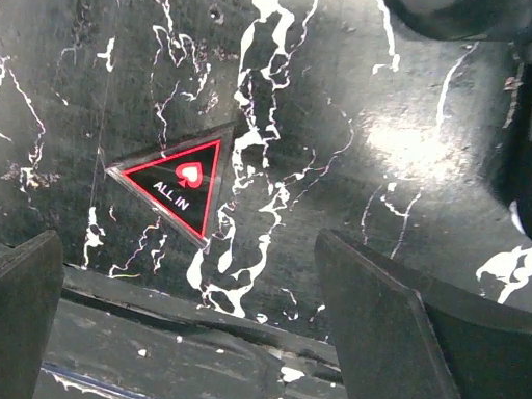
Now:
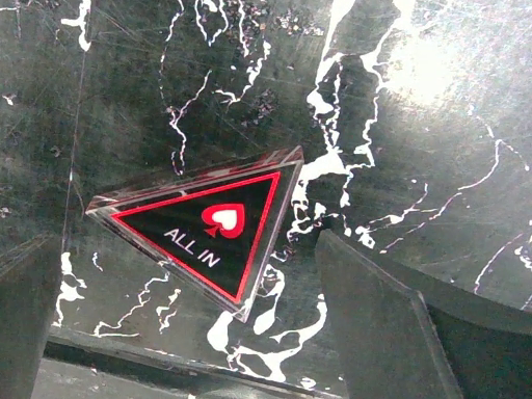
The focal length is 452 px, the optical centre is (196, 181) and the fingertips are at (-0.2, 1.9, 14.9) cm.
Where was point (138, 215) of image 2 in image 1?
[138, 172]
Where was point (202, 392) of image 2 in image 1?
[187, 334]
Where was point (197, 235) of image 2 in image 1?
[174, 186]
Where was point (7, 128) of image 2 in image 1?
[63, 119]
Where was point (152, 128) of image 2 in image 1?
[146, 117]
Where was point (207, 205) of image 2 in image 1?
[178, 163]
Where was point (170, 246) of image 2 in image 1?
[158, 195]
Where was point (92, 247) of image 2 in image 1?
[110, 202]
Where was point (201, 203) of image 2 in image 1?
[174, 162]
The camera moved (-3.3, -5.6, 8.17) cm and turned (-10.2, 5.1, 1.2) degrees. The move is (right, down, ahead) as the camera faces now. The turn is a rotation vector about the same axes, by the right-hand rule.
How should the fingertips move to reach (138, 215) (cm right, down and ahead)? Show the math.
Match in image 1: (138, 172)
Lens distortion: small
With the camera's turn undone = (138, 172) rotated by (10.2, -5.1, -1.2) degrees = (94, 91)
Disparity in y = 91 - 215 = -124 px
Pixels from centre = 91 - 181 = -90 px
Depth = (focal length * move down - pixels from centre * move ahead) / disparity = (452 * (-5.6) - (-90) * 8.17) / (-124) = (-2531.2 - (-735.3)) / (-124) = -1795.9 / (-124) = 14.5 cm
Right of the camera = (x - centre x) * depth / focal length = (138 - 196) * 14.5 / 452 = -1.9 cm
Down from the camera = (y - centre y) * depth / focal length = (215 - 181) * 14.5 / 452 = 1.1 cm
Offset = (right, down, depth) - fingertips = (-1.9, 1.1, 14.5) - (-0.2, 1.9, 14.9) = (-1.7, -0.8, -0.4) cm
Would closing now pinch that exact spot? yes
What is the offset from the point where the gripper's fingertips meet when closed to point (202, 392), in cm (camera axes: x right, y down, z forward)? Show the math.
Match in image 1: (187, 334)
Lens distortion: small
With the camera's turn undone = (187, 334) rotated by (10.2, -5.1, -1.2) degrees = (150, 250)
Disparity in y = 250 - 392 = -142 px
Pixels from centre = 250 - 181 = 69 px
Depth = (focal length * move down - pixels from centre * move ahead) / disparity = (452 * (-5.6) - 69 * 8.17) / (-142) = (-2531.2 - 563.73) / (-142) = -3094.93 / (-142) = 21.8 cm
Right of the camera = (x - centre x) * depth / focal length = (202 - 196) * 21.8 / 452 = 0.3 cm
Down from the camera = (y - centre y) * depth / focal length = (392 - 181) * 21.8 / 452 = 10.2 cm
Offset = (right, down, depth) - fingertips = (0.3, 10.2, 21.8) - (-0.2, 1.9, 14.9) = (0.5, 8.3, 6.9) cm
Would closing now pinch that exact spot? no
